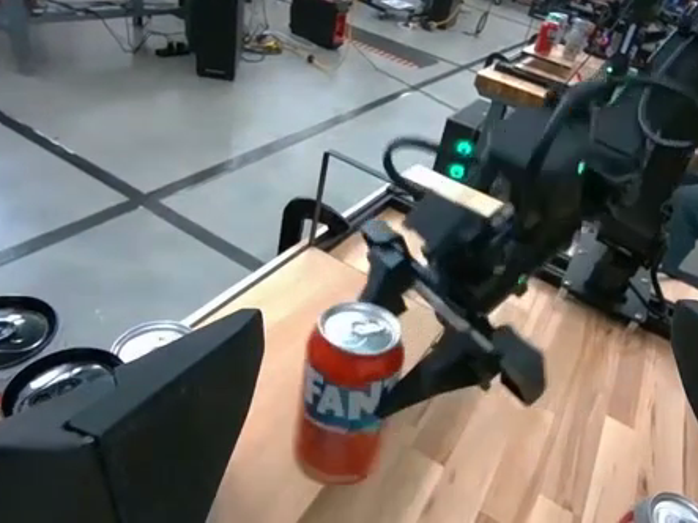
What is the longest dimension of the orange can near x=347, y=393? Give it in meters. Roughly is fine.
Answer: Roughly 0.13 meters.
